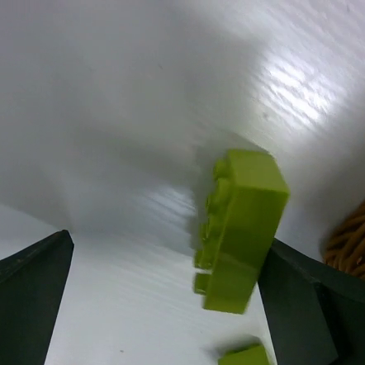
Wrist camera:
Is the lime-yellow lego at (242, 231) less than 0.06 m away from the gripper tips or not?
yes

